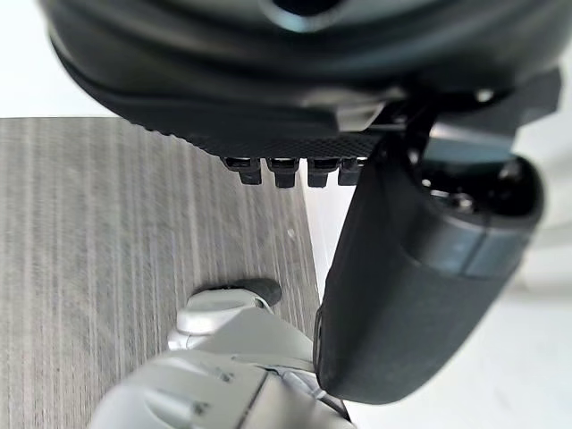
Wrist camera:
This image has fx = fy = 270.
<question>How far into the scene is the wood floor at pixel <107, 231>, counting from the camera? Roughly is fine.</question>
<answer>57 centimetres.</answer>
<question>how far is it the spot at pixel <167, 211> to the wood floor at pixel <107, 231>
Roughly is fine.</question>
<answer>13 centimetres.</answer>
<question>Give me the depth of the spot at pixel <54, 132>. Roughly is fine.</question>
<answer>59 centimetres.</answer>
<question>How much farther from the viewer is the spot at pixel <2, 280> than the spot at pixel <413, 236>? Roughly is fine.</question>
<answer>47 centimetres.</answer>
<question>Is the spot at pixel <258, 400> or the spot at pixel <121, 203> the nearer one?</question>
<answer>The spot at pixel <258, 400>.</answer>
